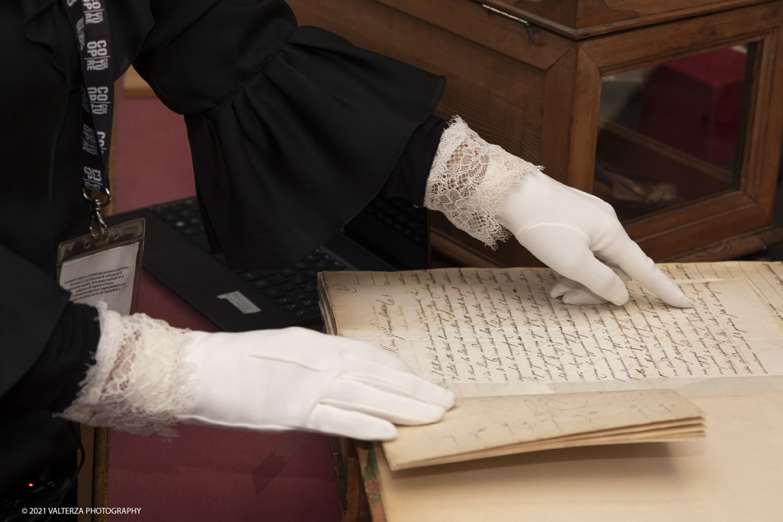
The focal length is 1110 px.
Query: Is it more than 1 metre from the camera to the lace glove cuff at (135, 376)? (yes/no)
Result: no
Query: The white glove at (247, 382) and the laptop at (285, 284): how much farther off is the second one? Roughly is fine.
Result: around 0.30 metres
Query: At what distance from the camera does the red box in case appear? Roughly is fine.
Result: around 1.04 metres
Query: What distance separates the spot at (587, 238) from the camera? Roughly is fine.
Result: around 0.85 metres
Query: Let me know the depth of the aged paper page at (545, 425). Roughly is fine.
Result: around 0.70 metres
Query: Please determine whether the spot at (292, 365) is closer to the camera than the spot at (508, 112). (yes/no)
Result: yes
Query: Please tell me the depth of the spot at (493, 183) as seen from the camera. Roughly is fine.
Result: around 0.85 metres
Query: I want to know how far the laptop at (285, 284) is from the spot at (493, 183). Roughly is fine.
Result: around 0.27 metres
